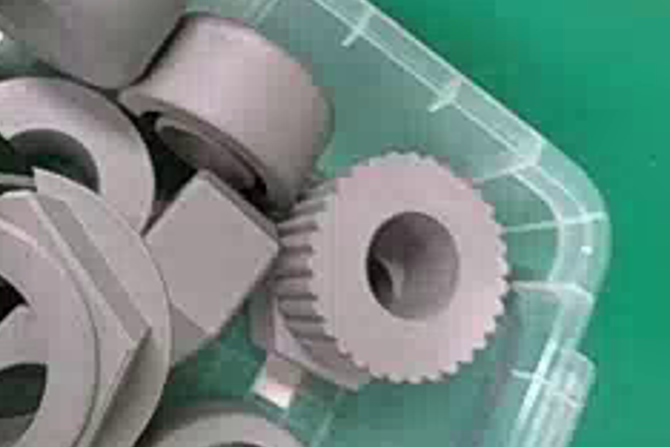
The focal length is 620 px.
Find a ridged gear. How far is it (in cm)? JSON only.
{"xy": [390, 270], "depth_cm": 33.4}
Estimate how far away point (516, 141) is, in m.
0.270
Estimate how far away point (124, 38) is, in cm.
24.4
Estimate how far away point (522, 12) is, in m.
0.465
